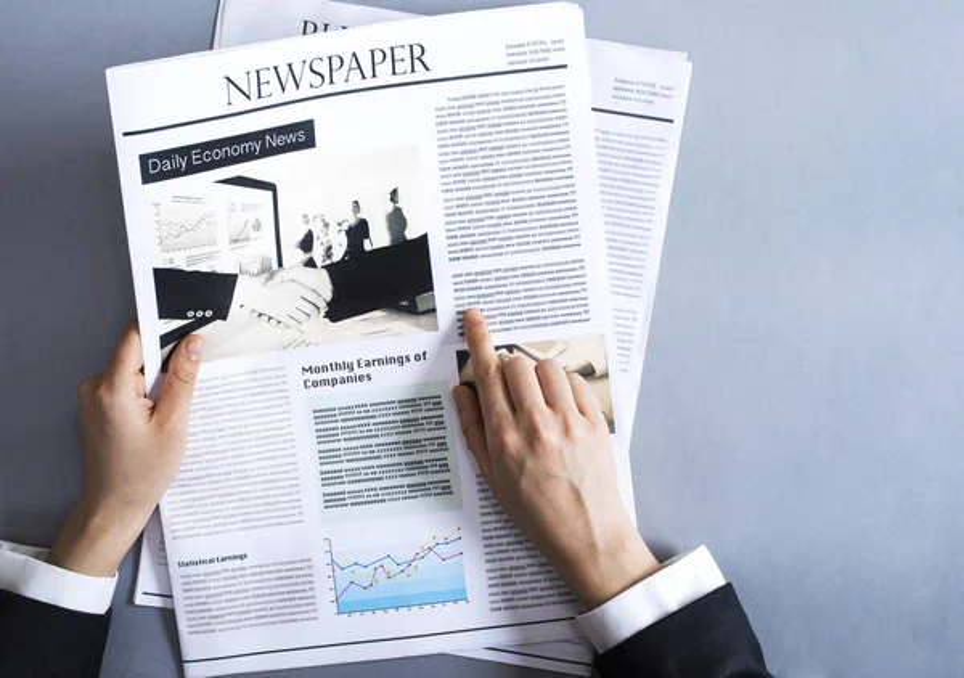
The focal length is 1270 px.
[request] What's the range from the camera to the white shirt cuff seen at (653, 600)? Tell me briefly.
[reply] Close to 711 millimeters.
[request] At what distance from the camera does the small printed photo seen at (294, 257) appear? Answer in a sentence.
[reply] It's roughly 735 millimeters from the lens.
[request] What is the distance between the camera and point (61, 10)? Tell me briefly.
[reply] Maybe 776 millimeters.
